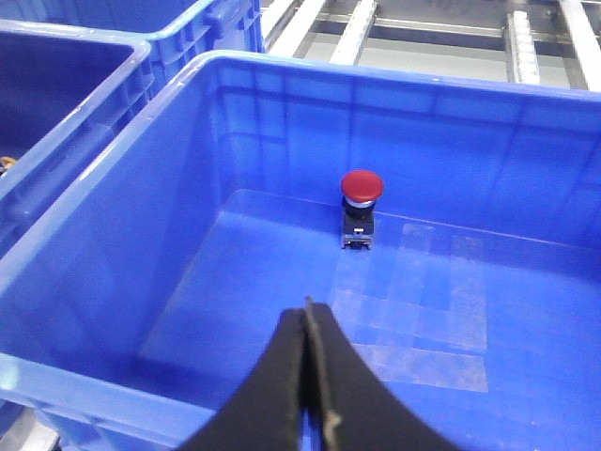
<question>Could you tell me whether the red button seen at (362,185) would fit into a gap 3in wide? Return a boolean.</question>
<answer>True</answer>
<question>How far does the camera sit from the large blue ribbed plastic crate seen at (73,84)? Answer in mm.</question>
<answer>494</answer>
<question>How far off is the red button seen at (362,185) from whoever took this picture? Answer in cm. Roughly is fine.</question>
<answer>42</answer>
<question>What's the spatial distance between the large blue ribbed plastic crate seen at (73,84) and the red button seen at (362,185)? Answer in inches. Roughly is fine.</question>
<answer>13</answer>
